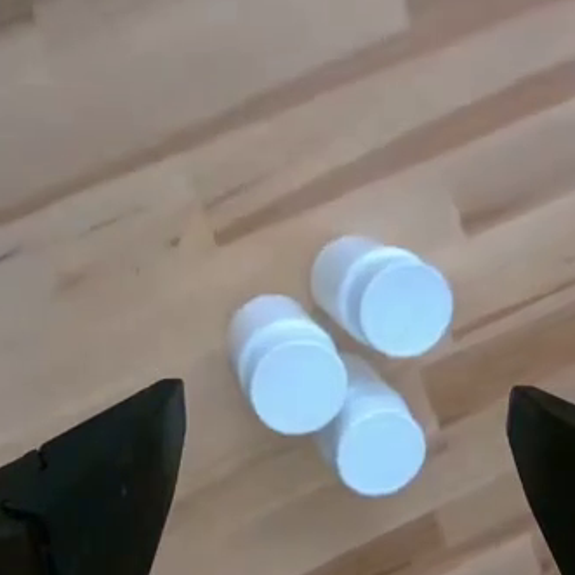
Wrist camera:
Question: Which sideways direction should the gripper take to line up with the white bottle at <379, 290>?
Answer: Right

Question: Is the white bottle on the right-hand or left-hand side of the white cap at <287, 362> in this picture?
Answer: Right

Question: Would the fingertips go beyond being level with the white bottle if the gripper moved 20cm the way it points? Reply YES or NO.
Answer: YES

